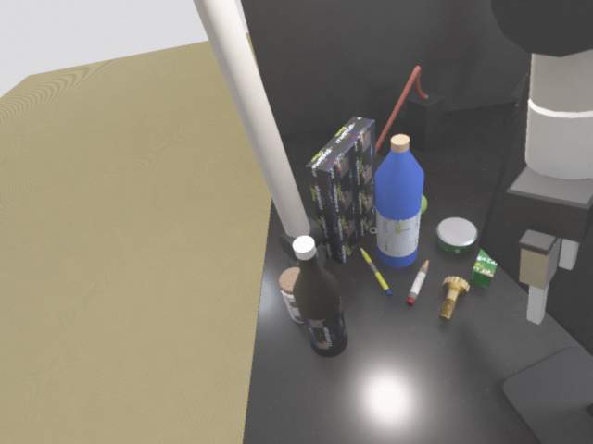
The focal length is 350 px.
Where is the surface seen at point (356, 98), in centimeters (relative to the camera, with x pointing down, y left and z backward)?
(-40.4, -19.5, -114.6)

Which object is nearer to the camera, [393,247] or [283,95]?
[393,247]

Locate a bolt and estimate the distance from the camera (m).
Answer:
(453,292), 0.687 m

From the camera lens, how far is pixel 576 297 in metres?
0.459

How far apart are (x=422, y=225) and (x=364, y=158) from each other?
254mm

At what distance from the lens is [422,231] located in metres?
0.845

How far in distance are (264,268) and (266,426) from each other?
1.134 feet

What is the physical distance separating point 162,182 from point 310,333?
228.2 centimetres

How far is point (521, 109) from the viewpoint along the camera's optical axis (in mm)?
430

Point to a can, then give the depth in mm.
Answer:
[456, 235], 777 mm

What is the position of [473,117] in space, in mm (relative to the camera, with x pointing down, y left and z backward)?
(-332, -565, -1118)

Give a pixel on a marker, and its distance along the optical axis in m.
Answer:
(417,284), 0.733 m

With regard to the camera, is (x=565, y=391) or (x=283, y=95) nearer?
(x=565, y=391)

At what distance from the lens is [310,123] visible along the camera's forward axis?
1.218 m

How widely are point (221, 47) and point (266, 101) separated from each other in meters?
0.103

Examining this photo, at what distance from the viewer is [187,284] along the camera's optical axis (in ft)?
6.219

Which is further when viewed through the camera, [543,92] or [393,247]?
[393,247]

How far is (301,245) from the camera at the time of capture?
0.489 metres

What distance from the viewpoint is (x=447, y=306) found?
67.1 centimetres

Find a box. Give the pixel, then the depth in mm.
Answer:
[345, 187], 698 mm

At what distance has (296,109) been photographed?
3.877 feet
